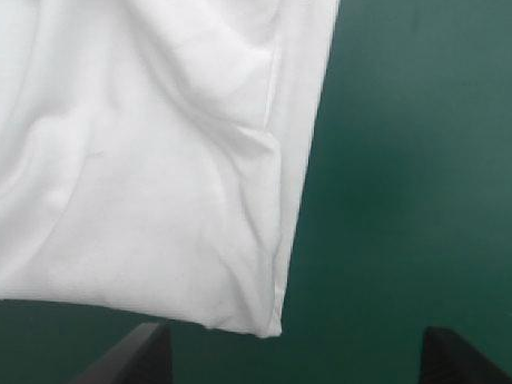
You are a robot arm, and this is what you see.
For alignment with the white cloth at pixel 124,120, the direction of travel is left.
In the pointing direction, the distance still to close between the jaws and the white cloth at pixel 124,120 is 7.4 cm.
